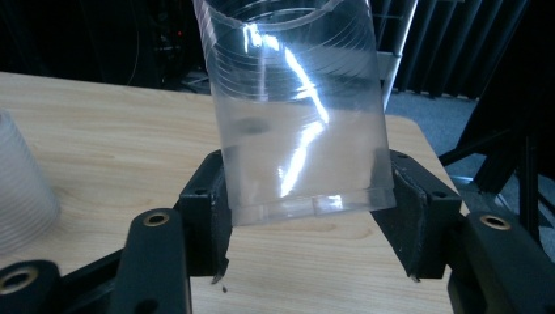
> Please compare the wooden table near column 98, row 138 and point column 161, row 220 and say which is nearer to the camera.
Point column 161, row 220
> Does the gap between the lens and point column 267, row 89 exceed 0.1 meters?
No
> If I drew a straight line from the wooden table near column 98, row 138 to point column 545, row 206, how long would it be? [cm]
145.7 centimeters
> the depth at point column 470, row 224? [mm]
66 millimeters
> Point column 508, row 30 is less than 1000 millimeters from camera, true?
No
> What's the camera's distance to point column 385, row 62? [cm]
156.0 centimeters
